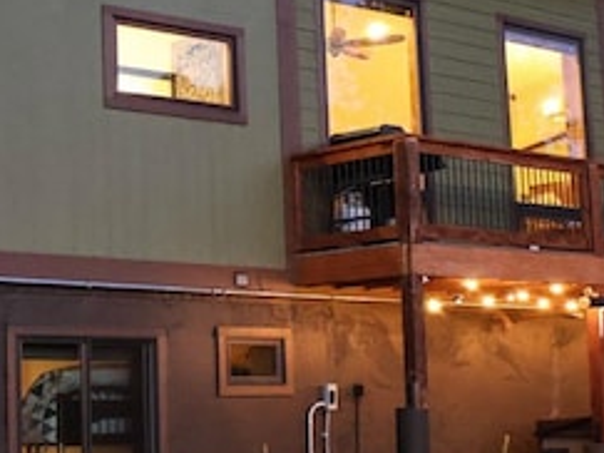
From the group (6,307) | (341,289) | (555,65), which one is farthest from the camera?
(555,65)

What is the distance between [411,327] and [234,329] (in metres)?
1.70

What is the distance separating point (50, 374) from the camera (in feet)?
44.1

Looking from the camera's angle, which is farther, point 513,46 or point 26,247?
point 513,46

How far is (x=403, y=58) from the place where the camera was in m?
16.6

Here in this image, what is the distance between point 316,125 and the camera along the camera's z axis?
15661 millimetres

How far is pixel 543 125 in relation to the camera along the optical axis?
59.5 ft

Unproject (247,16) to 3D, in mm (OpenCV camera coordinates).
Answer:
(-534, -2051, 15160)

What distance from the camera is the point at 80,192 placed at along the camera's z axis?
13.7 meters

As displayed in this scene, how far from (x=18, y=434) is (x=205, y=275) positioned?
2.45m

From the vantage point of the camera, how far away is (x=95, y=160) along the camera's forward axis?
13.8 m

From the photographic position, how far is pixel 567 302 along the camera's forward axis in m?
17.3

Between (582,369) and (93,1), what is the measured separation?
762cm

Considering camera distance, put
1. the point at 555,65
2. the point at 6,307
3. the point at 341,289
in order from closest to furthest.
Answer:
1. the point at 6,307
2. the point at 341,289
3. the point at 555,65

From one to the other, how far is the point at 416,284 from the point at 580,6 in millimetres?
5936

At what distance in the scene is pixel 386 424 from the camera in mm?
15904

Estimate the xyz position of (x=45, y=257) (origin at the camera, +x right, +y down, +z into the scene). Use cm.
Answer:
(-222, 27, 1339)

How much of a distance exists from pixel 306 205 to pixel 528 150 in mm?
2556

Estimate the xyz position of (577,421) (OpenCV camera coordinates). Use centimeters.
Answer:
(291, 206, 1680)

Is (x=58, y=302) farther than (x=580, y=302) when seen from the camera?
No

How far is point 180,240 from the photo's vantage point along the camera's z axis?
14.4 meters

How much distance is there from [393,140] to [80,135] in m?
2.83

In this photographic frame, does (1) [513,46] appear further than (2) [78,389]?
Yes
